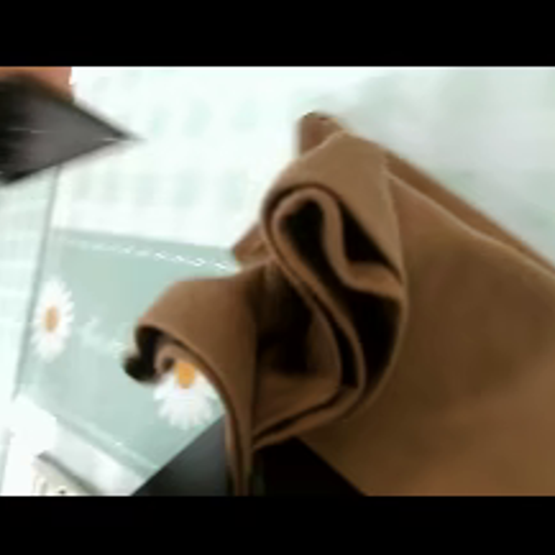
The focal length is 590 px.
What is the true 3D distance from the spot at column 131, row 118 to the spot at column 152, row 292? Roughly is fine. approx. 24 centimetres
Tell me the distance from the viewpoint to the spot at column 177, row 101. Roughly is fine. approx. 69 centimetres
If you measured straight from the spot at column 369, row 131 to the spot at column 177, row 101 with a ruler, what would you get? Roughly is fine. approx. 29 centimetres
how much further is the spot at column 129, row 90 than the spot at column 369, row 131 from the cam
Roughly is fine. approx. 28 centimetres
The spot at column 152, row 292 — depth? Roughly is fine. approx. 67 centimetres
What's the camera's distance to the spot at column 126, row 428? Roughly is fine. approx. 67 centimetres
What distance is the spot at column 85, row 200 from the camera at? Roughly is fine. approx. 81 centimetres
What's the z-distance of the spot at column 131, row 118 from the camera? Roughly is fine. approx. 76 centimetres
